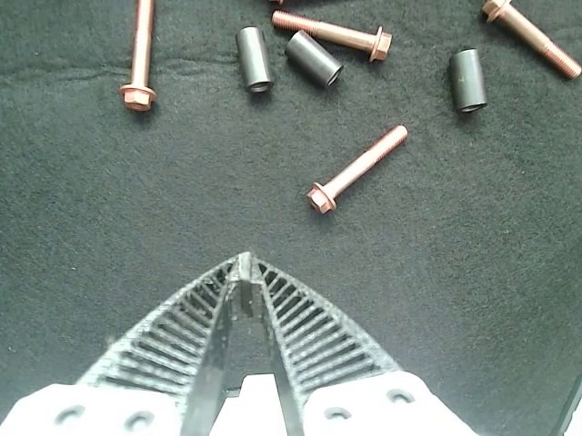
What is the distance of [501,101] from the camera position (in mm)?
258

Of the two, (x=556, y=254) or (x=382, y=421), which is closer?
(x=382, y=421)

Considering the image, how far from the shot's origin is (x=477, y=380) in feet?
0.81

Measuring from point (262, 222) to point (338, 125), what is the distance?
76mm

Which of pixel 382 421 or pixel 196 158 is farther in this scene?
pixel 196 158

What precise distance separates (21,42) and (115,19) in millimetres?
59

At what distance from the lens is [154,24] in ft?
0.84

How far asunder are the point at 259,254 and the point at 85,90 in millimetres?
146

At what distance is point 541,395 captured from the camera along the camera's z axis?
9.69 inches

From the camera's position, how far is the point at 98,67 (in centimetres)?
25.5

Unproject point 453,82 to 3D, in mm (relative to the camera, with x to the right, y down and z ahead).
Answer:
(103, -79, 252)

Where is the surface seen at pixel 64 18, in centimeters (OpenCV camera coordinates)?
(-13.6, -12.0, 25.7)

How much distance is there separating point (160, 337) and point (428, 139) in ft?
0.70

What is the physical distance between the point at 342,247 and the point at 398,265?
0.04 m

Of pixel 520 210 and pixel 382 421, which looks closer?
pixel 382 421

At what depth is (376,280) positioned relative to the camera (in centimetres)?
24.8

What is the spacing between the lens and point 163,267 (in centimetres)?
24.6

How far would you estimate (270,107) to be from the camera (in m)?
0.25

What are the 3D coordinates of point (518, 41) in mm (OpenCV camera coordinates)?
(148, -108, 261)

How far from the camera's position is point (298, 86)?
25.6cm

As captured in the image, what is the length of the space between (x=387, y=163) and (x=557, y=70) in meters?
0.12
